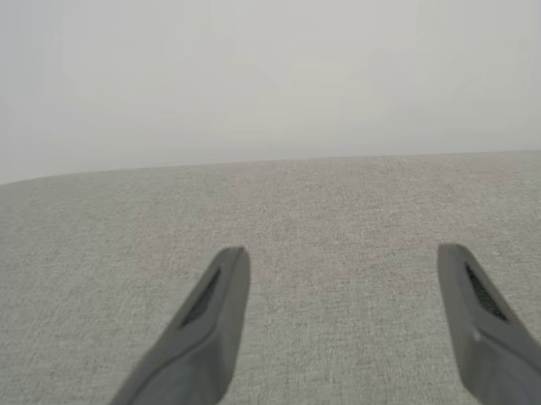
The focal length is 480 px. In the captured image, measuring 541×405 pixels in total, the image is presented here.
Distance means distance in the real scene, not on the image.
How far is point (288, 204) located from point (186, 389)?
286mm

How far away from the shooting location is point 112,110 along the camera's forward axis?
1.954 ft

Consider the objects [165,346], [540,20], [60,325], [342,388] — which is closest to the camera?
[165,346]

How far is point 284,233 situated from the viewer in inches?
12.81

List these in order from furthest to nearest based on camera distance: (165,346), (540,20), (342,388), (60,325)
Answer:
(540,20), (60,325), (342,388), (165,346)

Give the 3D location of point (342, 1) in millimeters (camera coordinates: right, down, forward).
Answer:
(80, -228, 513)

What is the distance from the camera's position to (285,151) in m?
0.609

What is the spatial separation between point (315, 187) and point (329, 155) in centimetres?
23.9

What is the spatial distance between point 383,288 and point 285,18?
0.372 metres

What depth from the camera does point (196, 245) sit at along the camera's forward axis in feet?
1.078

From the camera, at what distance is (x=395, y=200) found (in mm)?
340

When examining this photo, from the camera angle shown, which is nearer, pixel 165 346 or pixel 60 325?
pixel 165 346

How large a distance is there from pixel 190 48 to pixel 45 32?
0.511ft

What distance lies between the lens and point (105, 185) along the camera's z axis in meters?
0.444

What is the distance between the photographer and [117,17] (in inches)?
21.23

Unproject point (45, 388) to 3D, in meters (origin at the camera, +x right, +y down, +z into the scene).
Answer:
(-0.107, 0.089, 0.251)

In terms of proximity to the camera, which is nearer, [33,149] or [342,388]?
[342,388]

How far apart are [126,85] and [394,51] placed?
31.7cm

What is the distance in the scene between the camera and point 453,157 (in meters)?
0.404

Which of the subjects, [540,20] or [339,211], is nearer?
[339,211]

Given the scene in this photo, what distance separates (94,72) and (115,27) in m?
0.061

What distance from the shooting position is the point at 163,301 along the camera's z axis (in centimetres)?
28.7

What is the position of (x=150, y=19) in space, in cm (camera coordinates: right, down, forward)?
(-13.0, -20.3, 53.8)
